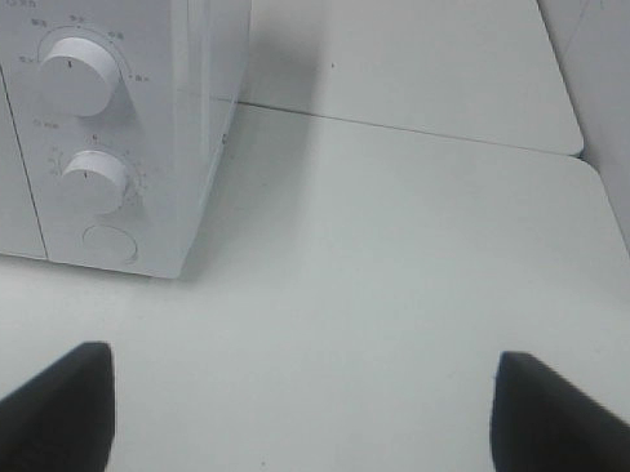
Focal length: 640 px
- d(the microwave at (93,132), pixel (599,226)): 405 mm
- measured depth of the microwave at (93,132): 357 mm
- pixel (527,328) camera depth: 462 mm
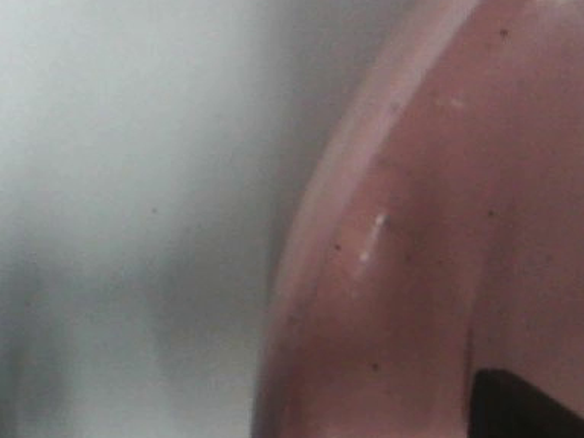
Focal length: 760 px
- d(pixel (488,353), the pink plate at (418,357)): 12 mm
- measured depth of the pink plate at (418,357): 118 mm
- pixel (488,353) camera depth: 122 mm
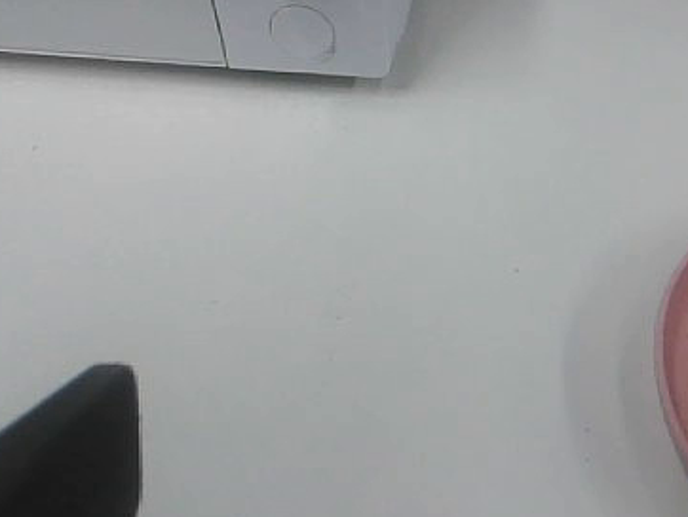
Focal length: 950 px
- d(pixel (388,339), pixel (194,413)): 86 mm
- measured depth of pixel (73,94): 542 mm
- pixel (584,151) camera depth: 480 mm
